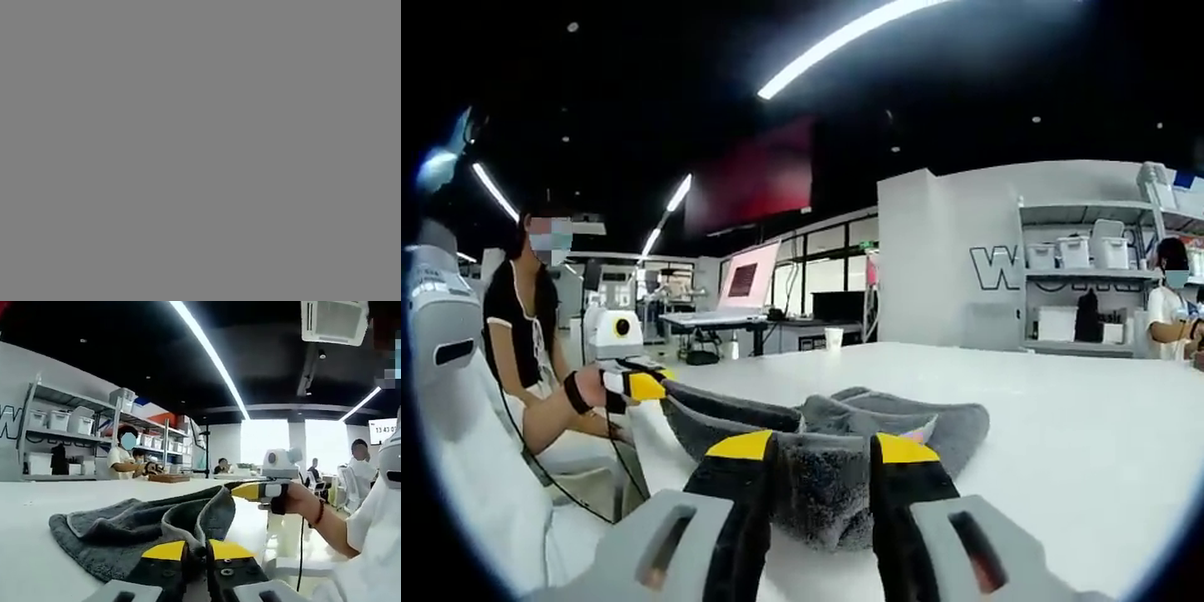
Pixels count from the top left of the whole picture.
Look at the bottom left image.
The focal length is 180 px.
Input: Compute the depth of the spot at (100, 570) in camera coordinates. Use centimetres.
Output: 13.4 cm or so.
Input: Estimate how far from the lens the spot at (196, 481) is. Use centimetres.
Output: Approximately 174.2 cm.
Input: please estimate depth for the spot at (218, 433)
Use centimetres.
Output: Its depth is about 594.8 cm.
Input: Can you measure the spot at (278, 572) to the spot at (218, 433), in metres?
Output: Straight line: 5.729 m.
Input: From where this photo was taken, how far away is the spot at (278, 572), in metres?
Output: Close to 0.309 m.
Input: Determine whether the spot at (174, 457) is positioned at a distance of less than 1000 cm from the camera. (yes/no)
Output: Yes.
